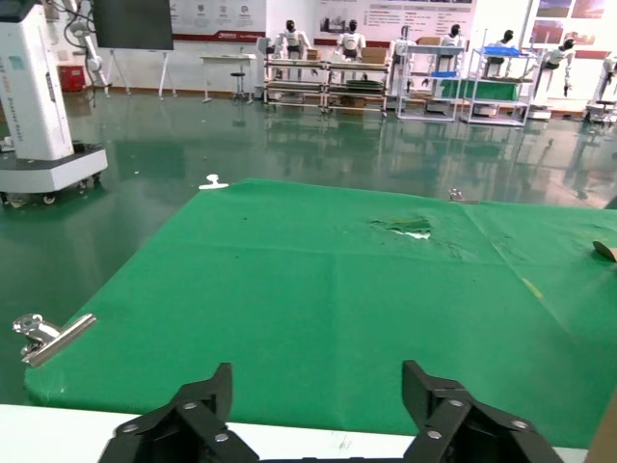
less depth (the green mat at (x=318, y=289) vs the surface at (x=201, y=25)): The green mat at (x=318, y=289)
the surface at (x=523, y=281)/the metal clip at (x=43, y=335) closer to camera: The metal clip at (x=43, y=335)
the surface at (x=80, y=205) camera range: 2.46 m
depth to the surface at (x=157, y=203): 2.55 m
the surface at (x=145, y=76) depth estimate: 5.54 m
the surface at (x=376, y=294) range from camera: 0.48 m
